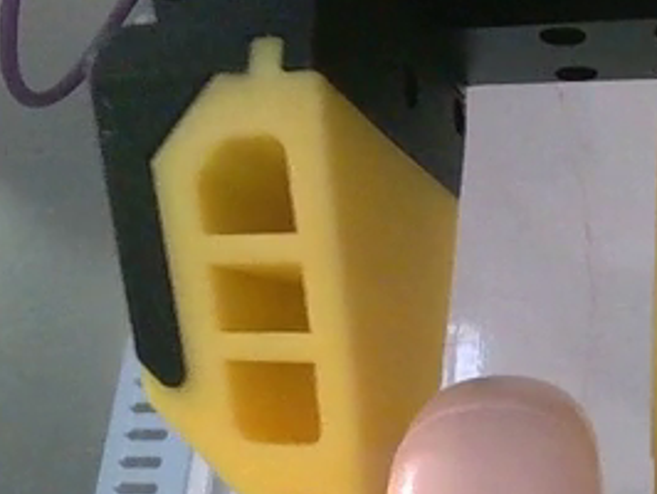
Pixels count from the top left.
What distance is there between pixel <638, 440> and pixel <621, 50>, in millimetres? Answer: approximately 211 mm
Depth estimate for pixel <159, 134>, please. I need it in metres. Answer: approximately 0.103 m
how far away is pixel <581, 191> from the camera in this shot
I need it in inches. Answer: approximately 14.0 in
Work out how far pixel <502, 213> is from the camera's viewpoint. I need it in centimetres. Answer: approximately 36.7 cm
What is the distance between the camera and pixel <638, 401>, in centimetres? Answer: approximately 31.3 cm
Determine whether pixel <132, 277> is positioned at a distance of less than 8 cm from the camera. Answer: no
